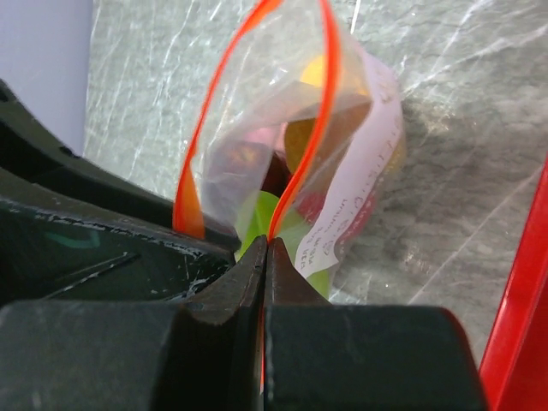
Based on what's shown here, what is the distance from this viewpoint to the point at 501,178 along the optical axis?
23.8 centimetres

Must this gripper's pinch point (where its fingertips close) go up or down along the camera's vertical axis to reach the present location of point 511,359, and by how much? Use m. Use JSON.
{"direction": "down", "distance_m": 0.064}

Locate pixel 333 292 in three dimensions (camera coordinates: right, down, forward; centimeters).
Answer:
(5.1, 8.6, 32.6)

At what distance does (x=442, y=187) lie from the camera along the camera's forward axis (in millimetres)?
262

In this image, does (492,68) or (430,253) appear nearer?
(492,68)

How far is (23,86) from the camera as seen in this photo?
0.55 metres

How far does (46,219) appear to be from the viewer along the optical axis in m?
0.10

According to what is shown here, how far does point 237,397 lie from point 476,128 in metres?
0.25

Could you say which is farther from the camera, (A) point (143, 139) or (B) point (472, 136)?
(A) point (143, 139)

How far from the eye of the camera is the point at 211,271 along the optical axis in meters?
0.12

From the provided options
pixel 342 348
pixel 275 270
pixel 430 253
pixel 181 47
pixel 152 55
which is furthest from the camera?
pixel 152 55

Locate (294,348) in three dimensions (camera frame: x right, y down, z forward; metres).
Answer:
(0.001, 0.013, 0.031)

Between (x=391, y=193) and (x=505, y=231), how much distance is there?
8.7cm

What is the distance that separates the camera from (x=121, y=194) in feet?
0.46

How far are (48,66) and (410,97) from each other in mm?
603

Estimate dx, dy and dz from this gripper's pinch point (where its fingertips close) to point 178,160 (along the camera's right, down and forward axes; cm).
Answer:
(-13.3, -7.7, 30.6)

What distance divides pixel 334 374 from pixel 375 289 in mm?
290

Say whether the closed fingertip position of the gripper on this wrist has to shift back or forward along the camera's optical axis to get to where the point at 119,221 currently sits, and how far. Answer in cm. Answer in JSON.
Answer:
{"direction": "back", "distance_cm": 3.9}

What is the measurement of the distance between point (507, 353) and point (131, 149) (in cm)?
52.4

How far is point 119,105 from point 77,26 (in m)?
0.19

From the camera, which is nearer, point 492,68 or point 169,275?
point 169,275

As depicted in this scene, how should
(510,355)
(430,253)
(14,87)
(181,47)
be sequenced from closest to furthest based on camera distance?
(510,355)
(430,253)
(181,47)
(14,87)

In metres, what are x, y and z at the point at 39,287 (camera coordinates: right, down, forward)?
(-0.078, 0.027, 0.108)

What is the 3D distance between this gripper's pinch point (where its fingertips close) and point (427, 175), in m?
0.18

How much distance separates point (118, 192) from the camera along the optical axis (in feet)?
0.45

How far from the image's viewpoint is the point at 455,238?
25.9 centimetres

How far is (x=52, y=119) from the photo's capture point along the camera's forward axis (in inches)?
23.47
